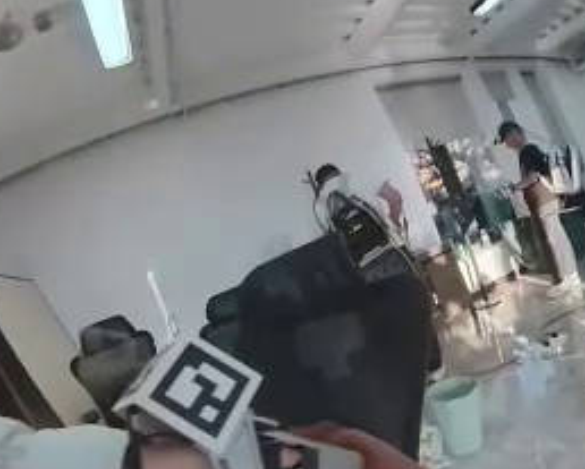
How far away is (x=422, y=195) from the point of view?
3.508 metres

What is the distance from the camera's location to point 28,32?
168.3 centimetres

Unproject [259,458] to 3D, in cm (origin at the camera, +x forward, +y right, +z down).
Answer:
(21.0, -2.1, 15.9)

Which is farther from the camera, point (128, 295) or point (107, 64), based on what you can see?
point (128, 295)

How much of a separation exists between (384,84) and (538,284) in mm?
2575

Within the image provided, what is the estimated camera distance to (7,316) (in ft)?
5.824

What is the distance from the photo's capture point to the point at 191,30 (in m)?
2.448

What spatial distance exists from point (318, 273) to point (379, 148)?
9.919 ft

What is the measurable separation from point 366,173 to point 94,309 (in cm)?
277.2

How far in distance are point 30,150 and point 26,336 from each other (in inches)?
66.36

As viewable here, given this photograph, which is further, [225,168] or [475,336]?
[225,168]

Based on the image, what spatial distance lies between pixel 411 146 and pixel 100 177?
3.062 m

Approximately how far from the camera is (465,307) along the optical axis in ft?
9.715

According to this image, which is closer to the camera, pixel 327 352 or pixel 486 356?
pixel 327 352

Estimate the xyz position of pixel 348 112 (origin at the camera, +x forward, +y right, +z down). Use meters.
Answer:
(3.523, 0.561, -1.239)

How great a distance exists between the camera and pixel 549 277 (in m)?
2.971

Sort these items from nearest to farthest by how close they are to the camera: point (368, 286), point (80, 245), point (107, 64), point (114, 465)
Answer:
point (114, 465)
point (368, 286)
point (107, 64)
point (80, 245)

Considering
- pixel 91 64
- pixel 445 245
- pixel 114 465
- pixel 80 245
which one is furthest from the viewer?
pixel 445 245

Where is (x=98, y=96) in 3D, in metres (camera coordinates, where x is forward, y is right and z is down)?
(2.600, -1.546, -1.212)

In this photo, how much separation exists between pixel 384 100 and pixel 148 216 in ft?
8.859

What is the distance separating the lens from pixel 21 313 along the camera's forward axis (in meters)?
1.948

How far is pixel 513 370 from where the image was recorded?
1787 mm

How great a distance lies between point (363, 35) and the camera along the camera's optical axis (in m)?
3.274
